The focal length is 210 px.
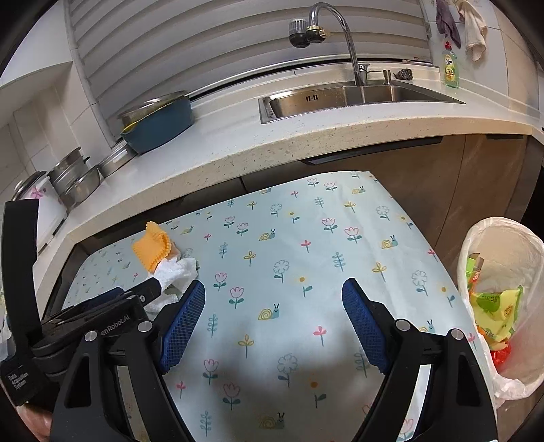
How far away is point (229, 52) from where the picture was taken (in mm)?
606

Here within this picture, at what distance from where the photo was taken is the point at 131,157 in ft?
2.038

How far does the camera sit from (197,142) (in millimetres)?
428

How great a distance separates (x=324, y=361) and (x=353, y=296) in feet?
0.243

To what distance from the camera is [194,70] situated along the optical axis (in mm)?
639

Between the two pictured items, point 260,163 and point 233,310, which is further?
point 260,163

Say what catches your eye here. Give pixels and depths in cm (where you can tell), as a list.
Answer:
- orange sleeve (153, 250): 24.6 cm
- white bag (530, 258)
- sink (357, 95): 62.9 cm
- green soap bottle (451, 66)

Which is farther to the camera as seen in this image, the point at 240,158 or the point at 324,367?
the point at 240,158

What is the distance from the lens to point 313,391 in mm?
119

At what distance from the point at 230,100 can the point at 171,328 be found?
852 mm

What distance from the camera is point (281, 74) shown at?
0.673m

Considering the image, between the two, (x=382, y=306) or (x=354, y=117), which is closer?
(x=382, y=306)

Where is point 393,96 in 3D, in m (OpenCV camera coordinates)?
(0.458, -0.505, 0.592)

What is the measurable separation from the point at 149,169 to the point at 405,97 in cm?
85.1

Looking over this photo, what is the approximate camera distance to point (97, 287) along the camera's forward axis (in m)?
0.280

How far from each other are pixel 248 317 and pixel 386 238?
16.0cm

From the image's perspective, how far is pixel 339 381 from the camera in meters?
0.119

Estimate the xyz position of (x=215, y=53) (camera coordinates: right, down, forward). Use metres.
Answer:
(-0.232, -0.698, 0.602)
